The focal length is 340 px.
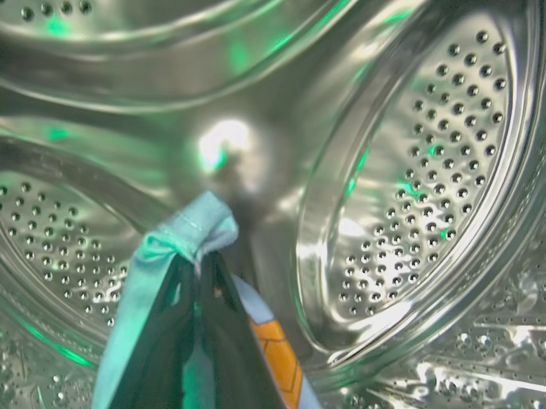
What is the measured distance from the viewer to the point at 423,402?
33.1 cm

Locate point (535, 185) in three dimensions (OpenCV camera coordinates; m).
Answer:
(0.197, -0.015, 0.292)

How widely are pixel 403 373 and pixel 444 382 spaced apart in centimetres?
3.5

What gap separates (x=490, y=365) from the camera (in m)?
0.31

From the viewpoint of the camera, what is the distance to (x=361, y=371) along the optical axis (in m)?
0.36

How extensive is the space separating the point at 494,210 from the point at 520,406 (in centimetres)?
14.9

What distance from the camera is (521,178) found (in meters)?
0.29

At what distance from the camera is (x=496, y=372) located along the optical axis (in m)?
0.31

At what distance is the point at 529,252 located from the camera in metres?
0.31

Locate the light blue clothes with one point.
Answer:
[187, 229]

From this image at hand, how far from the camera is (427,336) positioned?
346mm

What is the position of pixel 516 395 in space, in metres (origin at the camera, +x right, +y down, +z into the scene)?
(0.185, 0.147, 0.290)

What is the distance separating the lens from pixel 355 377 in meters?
0.36

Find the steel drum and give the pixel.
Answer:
(407, 167)
